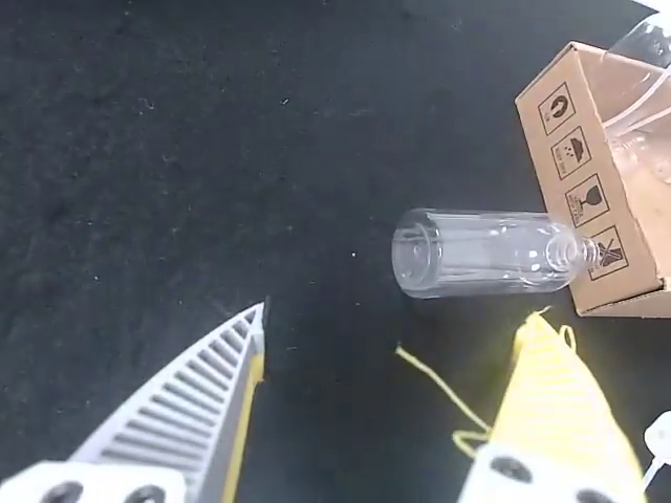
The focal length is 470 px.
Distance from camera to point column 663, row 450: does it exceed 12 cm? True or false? True
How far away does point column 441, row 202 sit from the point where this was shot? 27.7 cm
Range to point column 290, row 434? 19.8 cm
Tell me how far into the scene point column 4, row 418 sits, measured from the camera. 17.1 cm
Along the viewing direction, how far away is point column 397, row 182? 27.3 cm
